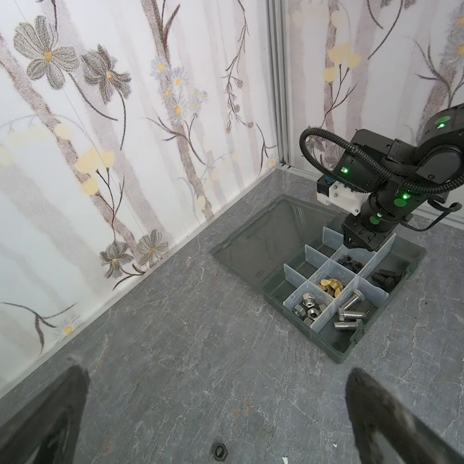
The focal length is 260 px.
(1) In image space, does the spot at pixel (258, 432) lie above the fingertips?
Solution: no
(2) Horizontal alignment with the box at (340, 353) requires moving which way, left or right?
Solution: right
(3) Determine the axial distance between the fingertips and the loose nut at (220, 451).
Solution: about 6.3 inches
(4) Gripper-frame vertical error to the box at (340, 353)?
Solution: down 11.5 inches
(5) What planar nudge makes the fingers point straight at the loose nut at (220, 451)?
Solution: right 0.4 inches, down 15.8 inches
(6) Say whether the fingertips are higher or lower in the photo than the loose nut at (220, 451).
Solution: higher
